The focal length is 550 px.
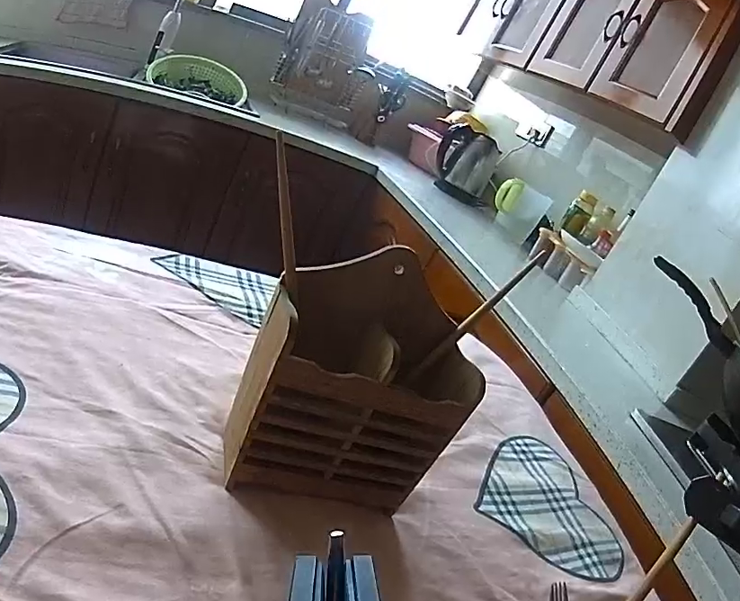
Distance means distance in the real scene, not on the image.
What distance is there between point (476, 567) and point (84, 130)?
4.703ft

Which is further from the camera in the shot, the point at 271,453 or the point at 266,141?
the point at 266,141

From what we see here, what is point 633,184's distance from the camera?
156.4 cm

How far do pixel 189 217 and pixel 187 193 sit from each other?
74 mm

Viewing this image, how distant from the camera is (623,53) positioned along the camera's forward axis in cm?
131.3

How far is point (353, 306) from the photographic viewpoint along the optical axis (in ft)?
1.300

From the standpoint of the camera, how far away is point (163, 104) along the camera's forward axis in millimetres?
1370

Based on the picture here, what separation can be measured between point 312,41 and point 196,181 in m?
0.783

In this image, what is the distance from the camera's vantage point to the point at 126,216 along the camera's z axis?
4.929ft

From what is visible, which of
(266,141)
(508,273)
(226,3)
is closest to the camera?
(508,273)

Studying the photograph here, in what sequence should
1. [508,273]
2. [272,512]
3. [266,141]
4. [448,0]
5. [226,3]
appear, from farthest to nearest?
[448,0]
[226,3]
[266,141]
[508,273]
[272,512]

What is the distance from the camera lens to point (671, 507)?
0.585m

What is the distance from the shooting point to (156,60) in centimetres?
164.8

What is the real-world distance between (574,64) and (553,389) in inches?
45.38

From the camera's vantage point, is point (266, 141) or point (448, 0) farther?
point (448, 0)

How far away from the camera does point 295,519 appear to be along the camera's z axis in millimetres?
383

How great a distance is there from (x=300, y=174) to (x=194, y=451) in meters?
1.300

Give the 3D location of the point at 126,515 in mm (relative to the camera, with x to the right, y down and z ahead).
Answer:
(-158, 134, 317)

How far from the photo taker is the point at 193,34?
73.03 inches

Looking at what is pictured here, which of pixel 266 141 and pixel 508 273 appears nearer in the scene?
pixel 508 273

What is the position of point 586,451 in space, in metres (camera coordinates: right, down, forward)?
(0.305, 0.196, 0.716)

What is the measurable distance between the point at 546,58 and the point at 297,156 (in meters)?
0.864

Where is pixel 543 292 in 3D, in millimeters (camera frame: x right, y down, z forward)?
(384, -28, 1207)
